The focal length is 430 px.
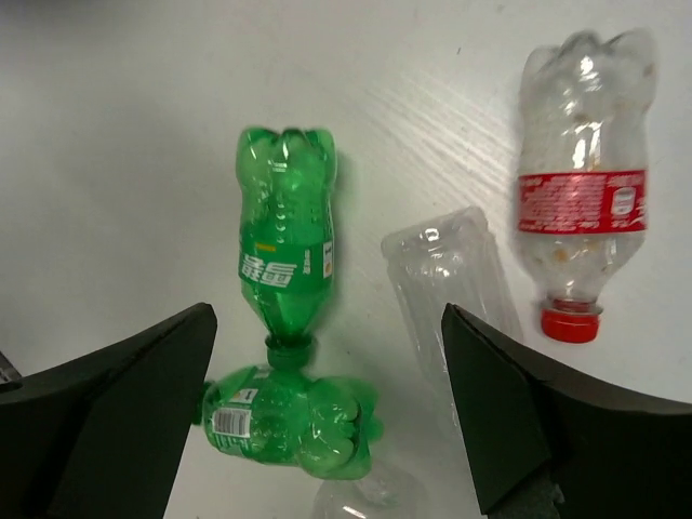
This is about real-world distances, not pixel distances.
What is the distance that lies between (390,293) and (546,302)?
0.10 m

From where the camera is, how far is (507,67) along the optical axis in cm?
25.8

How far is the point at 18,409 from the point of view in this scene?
0.06 meters

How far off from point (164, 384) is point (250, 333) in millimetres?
221

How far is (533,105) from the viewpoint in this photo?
231mm

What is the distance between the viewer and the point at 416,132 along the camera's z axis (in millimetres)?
278

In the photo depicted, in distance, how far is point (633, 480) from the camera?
0.06 meters

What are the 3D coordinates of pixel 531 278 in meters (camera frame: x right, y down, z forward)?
(0.116, 0.008, 0.263)

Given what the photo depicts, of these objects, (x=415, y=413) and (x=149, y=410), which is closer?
(x=149, y=410)

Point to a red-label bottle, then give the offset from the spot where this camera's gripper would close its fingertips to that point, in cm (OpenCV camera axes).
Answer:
(584, 184), offset (12.2, -5.6, 5.5)

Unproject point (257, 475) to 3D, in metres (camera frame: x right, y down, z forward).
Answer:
(-0.070, 0.166, 0.334)

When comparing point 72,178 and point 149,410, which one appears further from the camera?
point 72,178

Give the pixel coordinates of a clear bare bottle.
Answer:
[448,281]

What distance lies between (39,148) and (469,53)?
1.228 feet

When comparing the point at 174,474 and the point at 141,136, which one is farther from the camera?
the point at 141,136

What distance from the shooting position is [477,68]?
0.26m

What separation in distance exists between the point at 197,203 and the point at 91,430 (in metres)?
0.28

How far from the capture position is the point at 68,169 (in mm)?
370

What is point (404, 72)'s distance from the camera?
0.28 meters

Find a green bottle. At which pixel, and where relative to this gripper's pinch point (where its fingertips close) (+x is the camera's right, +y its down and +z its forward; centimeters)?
(283, 233), offset (-3.0, -3.6, 9.9)
